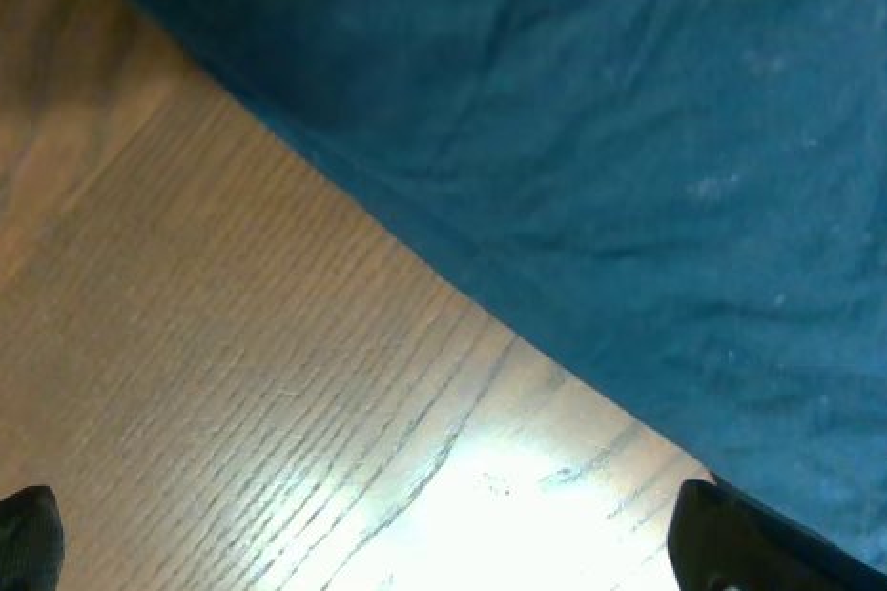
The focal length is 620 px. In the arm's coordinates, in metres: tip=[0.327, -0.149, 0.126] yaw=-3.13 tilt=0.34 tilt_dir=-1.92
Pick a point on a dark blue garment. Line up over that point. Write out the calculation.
Dark blue garment: pixel (657, 145)
Spot straight below the gripper: (316, 364)
Offset right in the image ≈ 0.115 m
Offset up in the image ≈ 0.078 m
Image right, in the arm's axes = (cos(yaw), sin(yaw)) = (cos(-3.13), sin(-3.13)) = (-1.000, -0.012)
Image up, in the arm's axes = (-sin(yaw), cos(yaw)) = (0.012, -1.000)
Move = offset right × image right + offset up × image up = 0.115 × (-1.000, -0.012) + 0.078 × (0.012, -1.000) = (-0.114, -0.079) m
New position = tip + move = (0.327, -0.149) + (-0.114, -0.079) = (0.213, -0.228) m
Distance to move = √((-0.114)² + (-0.079)²) = 0.139 m
Lined up already (within 0.02 m)? 0.139 ≥ 0.02, so no
